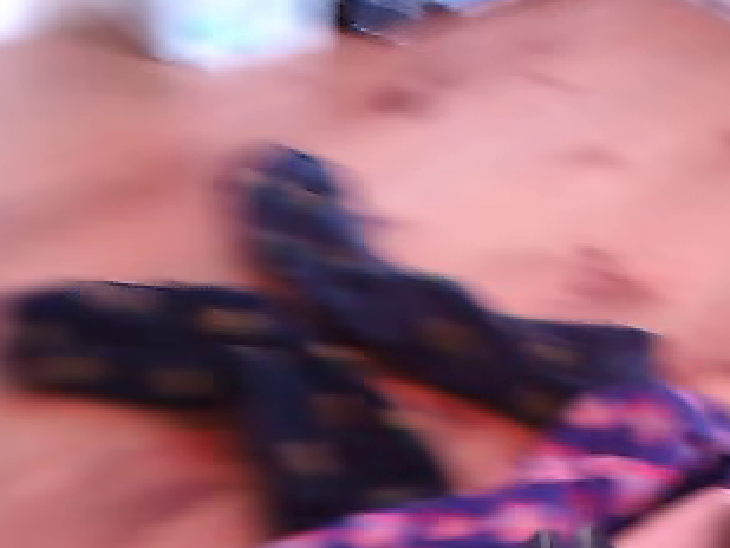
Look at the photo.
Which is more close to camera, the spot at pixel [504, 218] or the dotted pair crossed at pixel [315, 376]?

the dotted pair crossed at pixel [315, 376]

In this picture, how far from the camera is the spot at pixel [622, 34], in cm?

It's 80.7 centimeters away.

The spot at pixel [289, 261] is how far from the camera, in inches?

20.8 inches from the camera.

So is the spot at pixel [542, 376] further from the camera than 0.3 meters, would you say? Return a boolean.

True

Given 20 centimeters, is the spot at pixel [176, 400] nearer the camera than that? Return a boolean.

False

